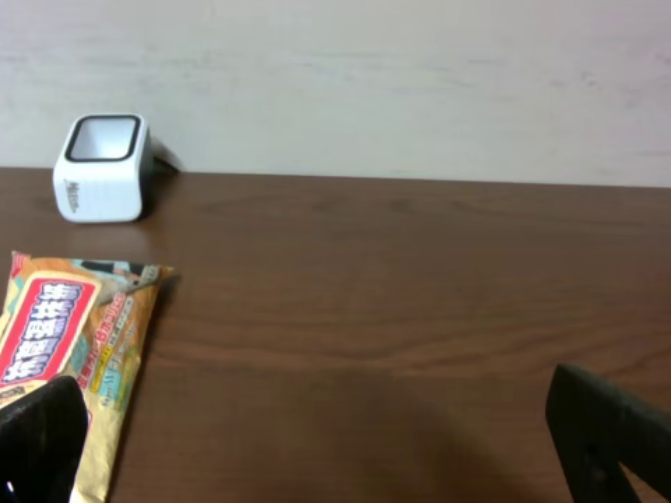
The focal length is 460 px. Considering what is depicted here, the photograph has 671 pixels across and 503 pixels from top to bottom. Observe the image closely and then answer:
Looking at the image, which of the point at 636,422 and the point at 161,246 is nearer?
the point at 636,422

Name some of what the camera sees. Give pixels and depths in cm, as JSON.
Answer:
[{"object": "packet", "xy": [62, 350], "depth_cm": 25.7}, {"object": "scanner", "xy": [102, 168], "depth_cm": 44.8}]

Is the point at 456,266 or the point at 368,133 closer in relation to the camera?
the point at 456,266

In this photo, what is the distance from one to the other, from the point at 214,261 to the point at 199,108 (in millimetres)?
241

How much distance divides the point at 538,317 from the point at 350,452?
0.202m

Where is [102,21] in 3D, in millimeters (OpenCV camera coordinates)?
(-269, -266, 504)

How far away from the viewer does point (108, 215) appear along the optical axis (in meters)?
0.467

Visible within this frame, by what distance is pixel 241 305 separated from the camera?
0.368 meters

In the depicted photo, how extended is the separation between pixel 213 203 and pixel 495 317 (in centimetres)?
33.1

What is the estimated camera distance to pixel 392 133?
22.94 inches

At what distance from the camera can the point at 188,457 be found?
0.251 meters

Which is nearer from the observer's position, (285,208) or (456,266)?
(456,266)

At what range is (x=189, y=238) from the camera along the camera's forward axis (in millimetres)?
458

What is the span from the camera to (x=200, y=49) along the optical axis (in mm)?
523

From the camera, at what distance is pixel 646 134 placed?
0.592 m

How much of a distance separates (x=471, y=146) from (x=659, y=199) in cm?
24.3

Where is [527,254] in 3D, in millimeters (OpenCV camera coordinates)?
(189, 3, 458)

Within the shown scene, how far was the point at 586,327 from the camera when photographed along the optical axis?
36.7 centimetres
